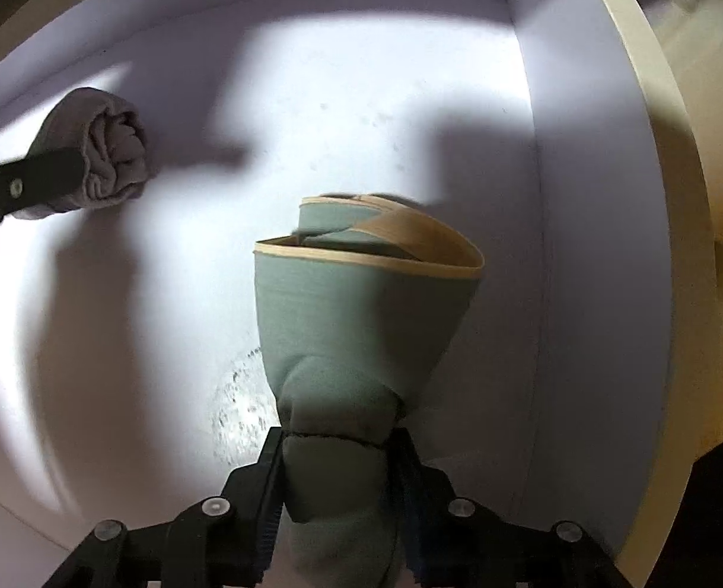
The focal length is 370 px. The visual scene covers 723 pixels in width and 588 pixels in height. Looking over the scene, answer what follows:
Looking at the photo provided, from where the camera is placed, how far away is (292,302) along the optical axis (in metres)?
0.09

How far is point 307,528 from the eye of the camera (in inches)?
3.37

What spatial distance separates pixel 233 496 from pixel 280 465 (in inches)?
0.71

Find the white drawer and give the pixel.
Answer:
(564, 224)

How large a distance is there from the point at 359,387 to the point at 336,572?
5.8 centimetres

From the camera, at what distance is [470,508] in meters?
0.07

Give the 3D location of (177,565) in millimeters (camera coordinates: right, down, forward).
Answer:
(-33, 48, 45)

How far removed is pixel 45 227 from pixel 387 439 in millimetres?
212

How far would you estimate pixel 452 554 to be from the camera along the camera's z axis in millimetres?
57

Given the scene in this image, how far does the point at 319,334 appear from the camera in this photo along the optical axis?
0.298 feet

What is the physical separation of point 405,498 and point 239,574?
0.04 meters

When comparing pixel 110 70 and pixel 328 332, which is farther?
pixel 110 70

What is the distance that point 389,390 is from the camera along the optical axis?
3.75 inches

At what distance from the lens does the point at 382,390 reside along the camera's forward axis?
9.4 centimetres

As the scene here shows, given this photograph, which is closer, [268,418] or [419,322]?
[419,322]

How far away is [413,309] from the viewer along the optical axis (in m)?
0.09

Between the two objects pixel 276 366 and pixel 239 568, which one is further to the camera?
pixel 276 366

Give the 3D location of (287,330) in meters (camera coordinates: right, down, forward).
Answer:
(-0.019, 0.009, 0.093)
